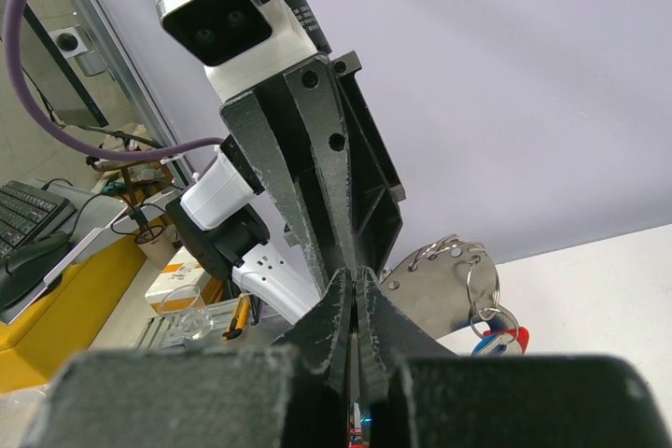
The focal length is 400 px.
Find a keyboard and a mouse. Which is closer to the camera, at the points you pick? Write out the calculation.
Keyboard: pixel (5, 219), depth ~ 58.4 cm
Mouse: pixel (19, 271), depth ~ 43.7 cm
Depths: 43.7 < 58.4
Closer: mouse
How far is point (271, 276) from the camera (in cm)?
54.1
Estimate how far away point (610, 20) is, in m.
0.608
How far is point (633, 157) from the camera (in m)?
0.732
